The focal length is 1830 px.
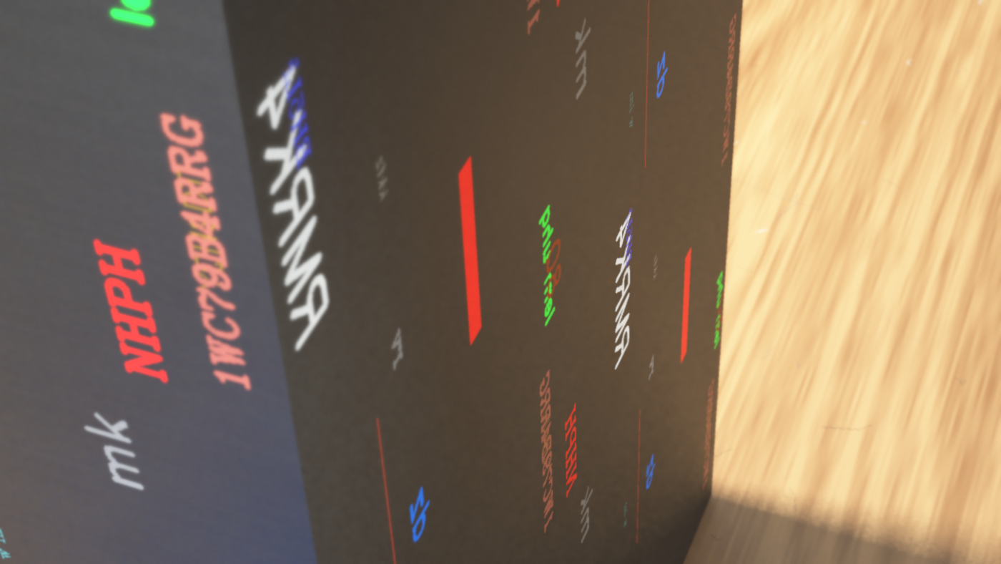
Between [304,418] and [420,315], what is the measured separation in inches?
1.30

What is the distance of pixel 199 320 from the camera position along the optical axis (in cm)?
19.7

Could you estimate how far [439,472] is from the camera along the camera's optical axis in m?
0.26

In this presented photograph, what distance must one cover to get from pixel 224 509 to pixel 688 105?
0.16 metres

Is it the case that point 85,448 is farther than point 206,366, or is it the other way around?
point 85,448

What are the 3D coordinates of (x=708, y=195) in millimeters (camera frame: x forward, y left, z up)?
(387, -44, 18)

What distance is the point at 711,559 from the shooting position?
46.5 cm

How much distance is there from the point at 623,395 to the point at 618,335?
1.9cm

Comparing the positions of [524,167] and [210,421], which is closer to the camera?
[210,421]

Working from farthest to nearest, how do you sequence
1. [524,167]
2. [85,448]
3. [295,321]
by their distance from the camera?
[524,167]
[85,448]
[295,321]

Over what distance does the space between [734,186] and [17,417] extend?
37.5cm

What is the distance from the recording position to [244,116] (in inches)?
6.86

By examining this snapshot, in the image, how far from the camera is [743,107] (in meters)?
0.60

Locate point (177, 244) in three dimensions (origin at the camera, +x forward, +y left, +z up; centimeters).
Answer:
(19.0, 3.4, 0.4)

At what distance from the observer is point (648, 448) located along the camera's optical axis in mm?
390

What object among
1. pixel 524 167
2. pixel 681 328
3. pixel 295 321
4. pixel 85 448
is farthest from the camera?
pixel 681 328

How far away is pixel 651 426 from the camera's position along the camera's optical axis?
38.7 centimetres

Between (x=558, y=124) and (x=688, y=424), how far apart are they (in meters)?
0.17

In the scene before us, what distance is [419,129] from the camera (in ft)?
0.72

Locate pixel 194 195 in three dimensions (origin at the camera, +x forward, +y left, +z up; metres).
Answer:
(0.184, 0.031, 0.009)

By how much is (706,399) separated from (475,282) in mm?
198

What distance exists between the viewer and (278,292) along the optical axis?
19.1 cm

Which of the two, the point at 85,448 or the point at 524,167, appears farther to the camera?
the point at 524,167
